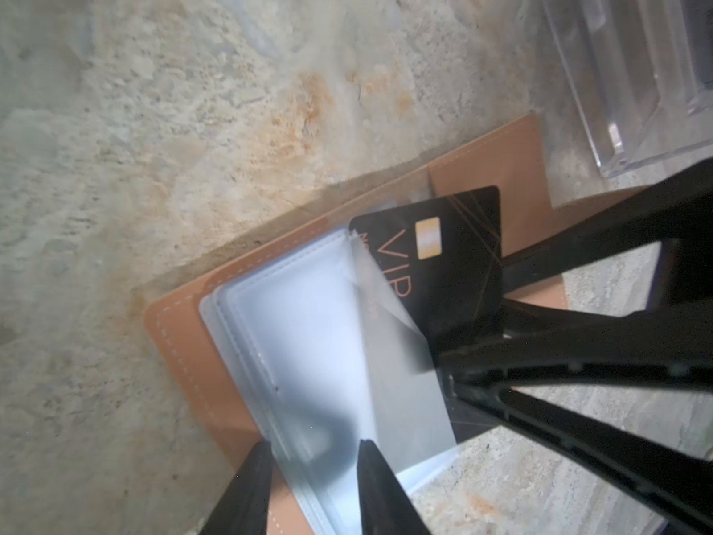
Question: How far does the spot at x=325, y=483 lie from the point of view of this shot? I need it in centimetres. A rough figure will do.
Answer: 10 centimetres

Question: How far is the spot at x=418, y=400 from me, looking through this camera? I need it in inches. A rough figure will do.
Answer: 4 inches

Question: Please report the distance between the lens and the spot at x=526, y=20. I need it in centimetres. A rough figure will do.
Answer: 13 centimetres

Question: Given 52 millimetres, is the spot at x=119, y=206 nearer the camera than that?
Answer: nope

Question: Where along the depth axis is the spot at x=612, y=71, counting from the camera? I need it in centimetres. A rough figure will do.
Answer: 16 centimetres

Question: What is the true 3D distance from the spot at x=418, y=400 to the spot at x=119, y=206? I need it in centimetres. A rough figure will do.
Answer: 11 centimetres

